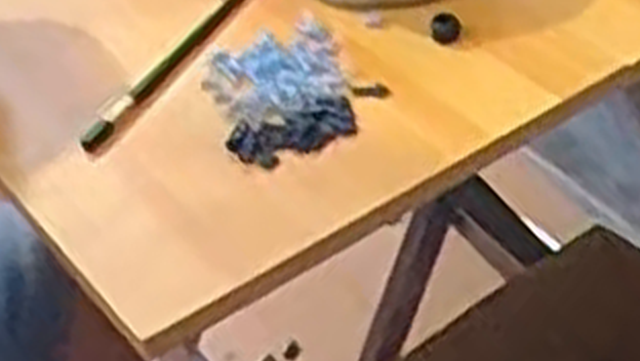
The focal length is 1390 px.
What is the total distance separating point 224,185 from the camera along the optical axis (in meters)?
0.72

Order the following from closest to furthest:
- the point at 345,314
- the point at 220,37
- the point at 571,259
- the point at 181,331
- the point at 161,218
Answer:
the point at 181,331, the point at 161,218, the point at 220,37, the point at 571,259, the point at 345,314

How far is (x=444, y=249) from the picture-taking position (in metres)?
1.06

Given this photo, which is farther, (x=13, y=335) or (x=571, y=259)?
(x=571, y=259)

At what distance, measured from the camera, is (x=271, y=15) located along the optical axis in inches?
33.35

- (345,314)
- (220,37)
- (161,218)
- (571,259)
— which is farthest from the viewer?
(345,314)

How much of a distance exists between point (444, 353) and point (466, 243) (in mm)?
91

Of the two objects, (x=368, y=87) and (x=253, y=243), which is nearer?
(x=253, y=243)

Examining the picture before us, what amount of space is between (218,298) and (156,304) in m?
0.03

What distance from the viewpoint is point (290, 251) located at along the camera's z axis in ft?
2.17

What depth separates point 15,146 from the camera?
0.93 m

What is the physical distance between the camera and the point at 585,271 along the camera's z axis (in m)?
1.08

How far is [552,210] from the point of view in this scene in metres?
1.40

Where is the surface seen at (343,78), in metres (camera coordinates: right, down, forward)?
(0.013, -0.056, 0.774)

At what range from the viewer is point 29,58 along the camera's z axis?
0.85 metres

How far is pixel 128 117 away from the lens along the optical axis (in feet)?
2.54

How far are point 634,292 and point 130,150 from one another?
1.683 ft

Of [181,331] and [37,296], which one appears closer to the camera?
[181,331]

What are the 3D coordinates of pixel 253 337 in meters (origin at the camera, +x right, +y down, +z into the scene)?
(-0.063, 0.151, 1.364)

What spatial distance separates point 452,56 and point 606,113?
24.04 inches

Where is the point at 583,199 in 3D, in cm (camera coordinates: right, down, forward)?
(27.6, 2.1, 144.1)

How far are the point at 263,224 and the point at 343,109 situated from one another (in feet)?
0.34

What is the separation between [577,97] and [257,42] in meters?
0.20
